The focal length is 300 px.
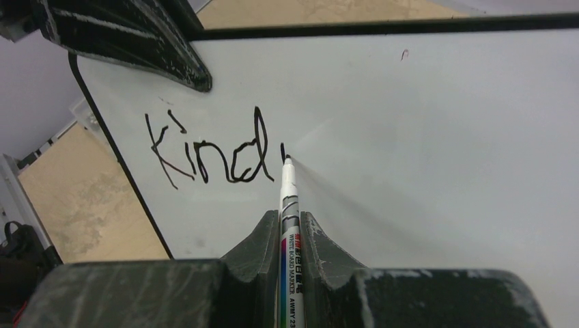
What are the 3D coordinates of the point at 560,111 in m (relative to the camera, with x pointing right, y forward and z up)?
(0.126, 0.139, 0.027)

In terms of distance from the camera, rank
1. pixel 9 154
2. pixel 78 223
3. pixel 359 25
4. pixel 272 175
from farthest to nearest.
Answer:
pixel 9 154 > pixel 78 223 > pixel 272 175 > pixel 359 25

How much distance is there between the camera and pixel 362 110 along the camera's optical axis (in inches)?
6.23

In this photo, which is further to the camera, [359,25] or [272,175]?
[272,175]

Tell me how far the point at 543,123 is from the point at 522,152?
0.02 m

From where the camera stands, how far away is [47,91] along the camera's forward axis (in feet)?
1.85

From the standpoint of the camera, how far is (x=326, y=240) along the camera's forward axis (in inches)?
4.04

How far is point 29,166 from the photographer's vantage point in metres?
0.57

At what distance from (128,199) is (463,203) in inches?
18.40

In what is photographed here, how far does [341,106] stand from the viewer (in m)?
0.16

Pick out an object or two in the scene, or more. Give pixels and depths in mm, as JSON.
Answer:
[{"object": "marker", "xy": [287, 195], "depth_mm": 155}]

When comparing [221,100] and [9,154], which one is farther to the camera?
[9,154]

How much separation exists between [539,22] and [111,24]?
0.20 meters

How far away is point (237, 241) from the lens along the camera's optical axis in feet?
0.85

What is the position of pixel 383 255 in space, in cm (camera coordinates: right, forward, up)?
(6.5, 21.9, -6.4)

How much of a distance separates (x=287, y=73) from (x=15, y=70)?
614 mm

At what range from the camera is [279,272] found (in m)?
0.11

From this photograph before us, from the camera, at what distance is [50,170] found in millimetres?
534
